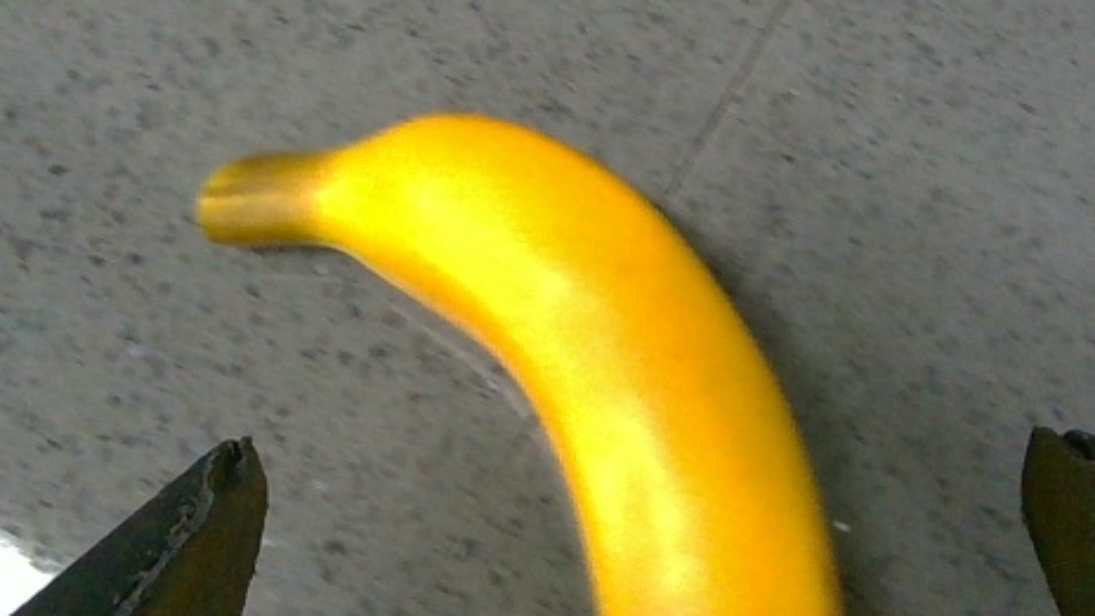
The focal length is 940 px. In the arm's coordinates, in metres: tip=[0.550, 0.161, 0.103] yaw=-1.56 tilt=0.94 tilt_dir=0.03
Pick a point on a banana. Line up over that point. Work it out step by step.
Banana: pixel (499, 225)
Going straight down, the gripper lands at: (600, 504)
Offset right in the picture ≈ -0.016 m
Offset up in the picture ≈ 0.042 m
Picture right, in the arm's axes = (cos(yaw), sin(yaw)) = (cos(-1.56), sin(-1.56)) = (0.011, -1.000)
Picture up, in the arm's axes = (-sin(yaw), cos(yaw)) = (1.000, 0.011)
Move = offset right * picture right + offset up * picture up = -0.016 * (0.011, -1.000) + 0.042 * (1.000, 0.011) = (0.042, 0.016) m
Target = tip + move = (0.550, 0.161) + (0.042, 0.016) = (0.592, 0.177) m
Length of the move = sqrt(0.042^2 + 0.016^2) = 0.045 m
Lined up already (within 0.02 m)? 0.045 >= 0.02, so no
